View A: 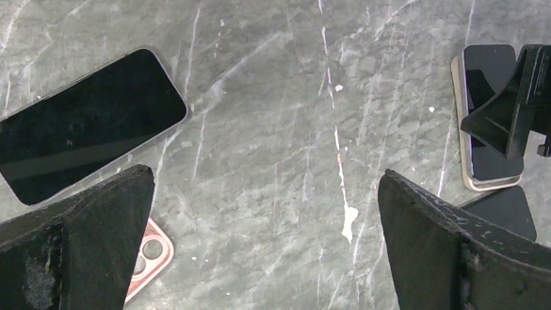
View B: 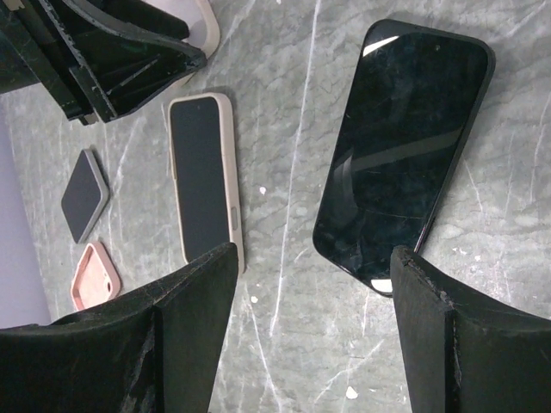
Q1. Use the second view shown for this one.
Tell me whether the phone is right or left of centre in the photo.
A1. right

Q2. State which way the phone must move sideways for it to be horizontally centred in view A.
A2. right

